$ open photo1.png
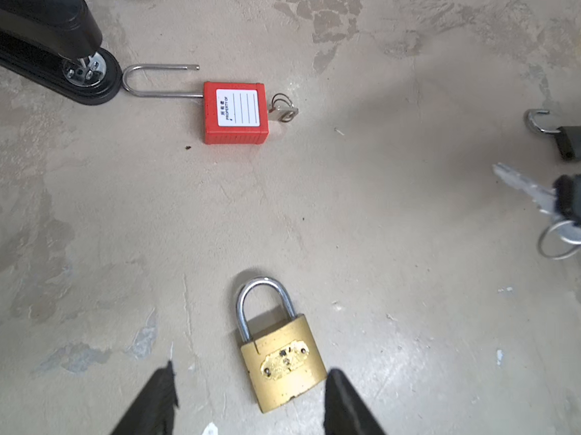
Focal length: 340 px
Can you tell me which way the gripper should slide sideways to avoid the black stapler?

right

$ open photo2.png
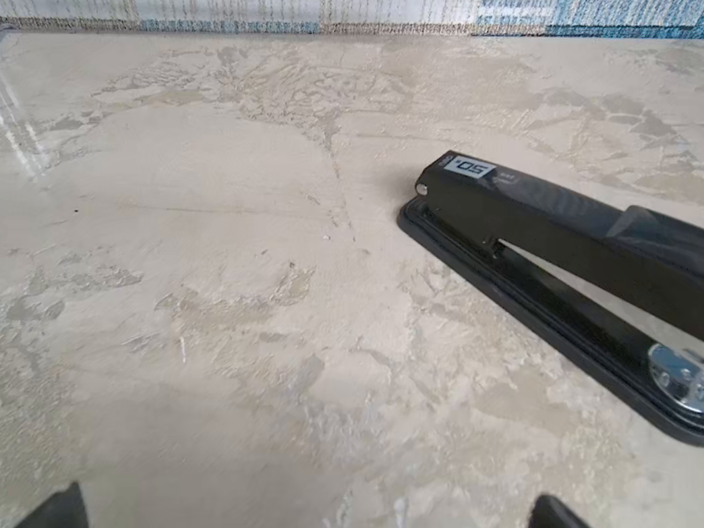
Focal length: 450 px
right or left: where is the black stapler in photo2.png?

right

